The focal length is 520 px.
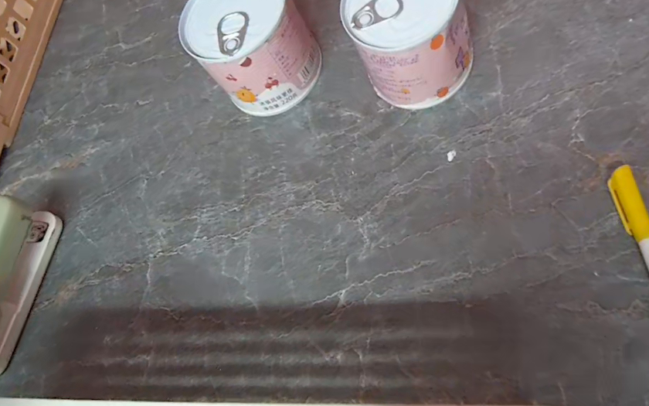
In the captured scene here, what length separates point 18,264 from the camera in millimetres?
401

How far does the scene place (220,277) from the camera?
357 millimetres

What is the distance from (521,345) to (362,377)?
0.090m

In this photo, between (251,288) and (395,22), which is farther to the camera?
(251,288)

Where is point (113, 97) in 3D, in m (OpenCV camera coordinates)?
(-0.161, -0.081, 0.464)

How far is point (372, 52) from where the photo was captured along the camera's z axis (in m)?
0.310

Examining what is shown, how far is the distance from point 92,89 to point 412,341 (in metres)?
0.340

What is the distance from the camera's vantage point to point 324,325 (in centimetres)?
31.5

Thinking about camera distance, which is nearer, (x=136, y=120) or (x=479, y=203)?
(x=479, y=203)

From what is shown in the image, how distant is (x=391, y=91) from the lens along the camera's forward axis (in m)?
0.340

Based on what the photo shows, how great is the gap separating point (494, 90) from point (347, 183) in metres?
0.114

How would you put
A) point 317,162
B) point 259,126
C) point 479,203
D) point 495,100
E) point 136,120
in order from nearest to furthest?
point 479,203, point 495,100, point 317,162, point 259,126, point 136,120

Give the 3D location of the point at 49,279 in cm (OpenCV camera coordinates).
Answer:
(-18.0, 4.7, 41.0)

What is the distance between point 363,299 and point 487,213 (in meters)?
0.088

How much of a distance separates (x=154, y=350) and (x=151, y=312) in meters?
0.024

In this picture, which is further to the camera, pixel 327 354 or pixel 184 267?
pixel 184 267

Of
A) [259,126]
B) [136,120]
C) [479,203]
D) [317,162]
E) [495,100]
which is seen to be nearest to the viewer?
[479,203]

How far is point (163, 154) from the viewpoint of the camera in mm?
418

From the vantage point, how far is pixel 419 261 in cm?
30.7

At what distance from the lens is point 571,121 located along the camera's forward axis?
0.302m

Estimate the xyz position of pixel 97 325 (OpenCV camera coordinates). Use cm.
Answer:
(-13.8, 7.2, 37.8)

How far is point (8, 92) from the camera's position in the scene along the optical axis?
1.595ft

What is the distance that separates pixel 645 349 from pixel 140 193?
34.5 centimetres
